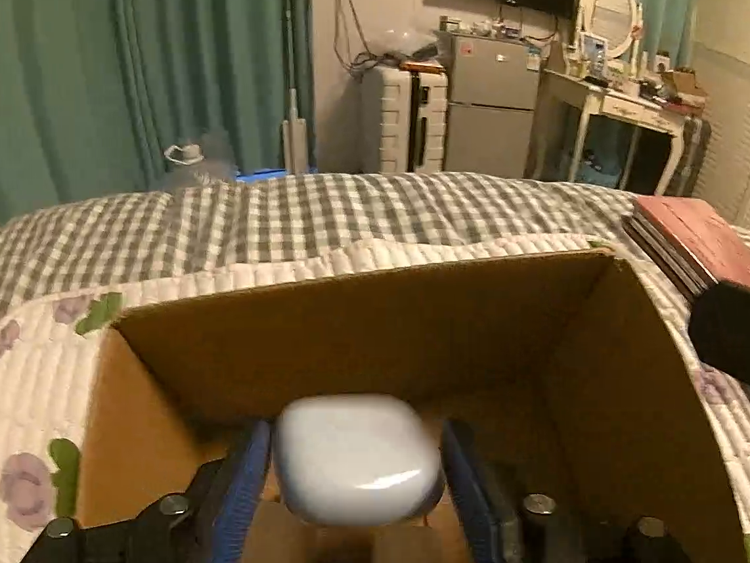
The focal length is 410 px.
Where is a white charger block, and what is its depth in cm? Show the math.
Pixel: (356, 460)
Edge pixels: (275, 465), (440, 456)
Span in pixels = sqrt((440 - 275)^2 + (465 - 456)^2) = 165 px
True span: about 4.4 cm
Depth = focal length * true span / span in pixels = 410 * 4.4 / 165 = 10.9 cm
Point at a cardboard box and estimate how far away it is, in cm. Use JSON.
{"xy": [564, 368], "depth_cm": 20.4}
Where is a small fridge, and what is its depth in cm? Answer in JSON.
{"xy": [494, 74], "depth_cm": 132.9}
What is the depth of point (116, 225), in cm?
33.2
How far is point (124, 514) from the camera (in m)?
0.114
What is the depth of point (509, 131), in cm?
150.3
